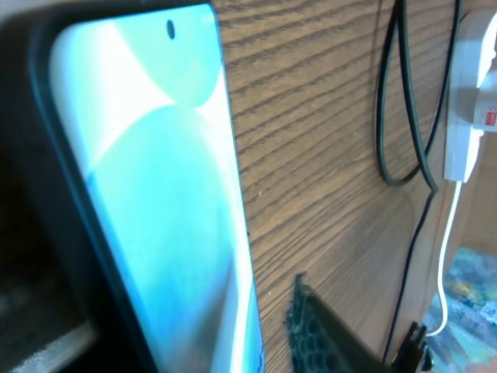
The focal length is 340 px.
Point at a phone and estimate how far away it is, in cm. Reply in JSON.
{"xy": [107, 88], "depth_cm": 6.3}
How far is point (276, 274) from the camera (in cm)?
16.7
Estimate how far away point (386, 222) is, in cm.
28.8
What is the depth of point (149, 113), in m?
0.072
